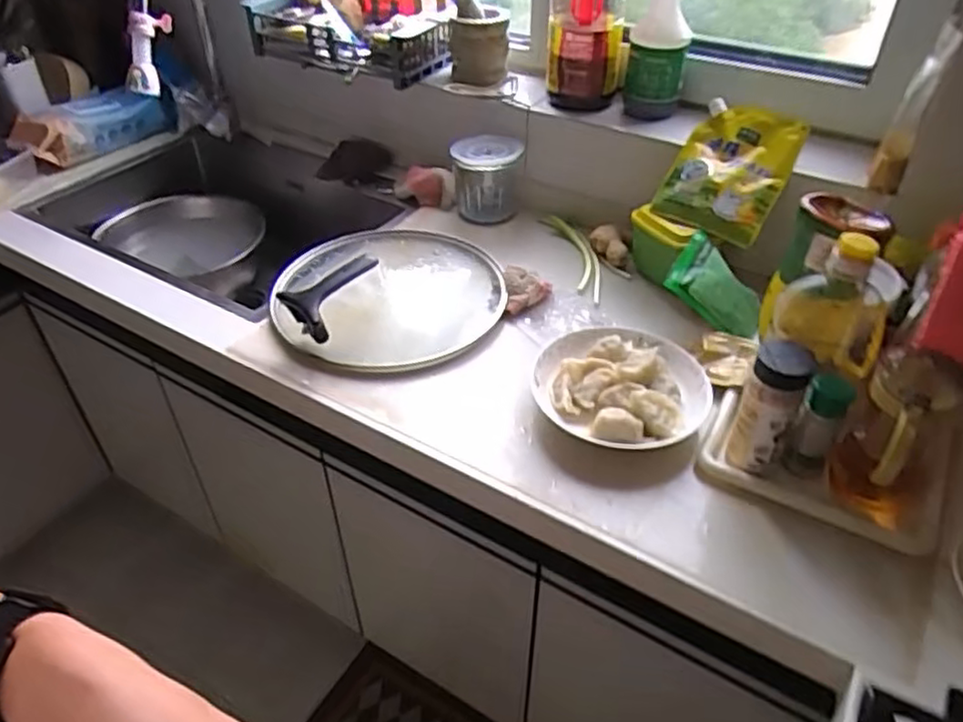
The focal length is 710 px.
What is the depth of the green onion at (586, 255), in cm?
113.2
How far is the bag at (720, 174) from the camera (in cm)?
100.3
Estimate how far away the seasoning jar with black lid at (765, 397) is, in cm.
73.5
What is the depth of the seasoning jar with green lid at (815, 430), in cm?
74.0
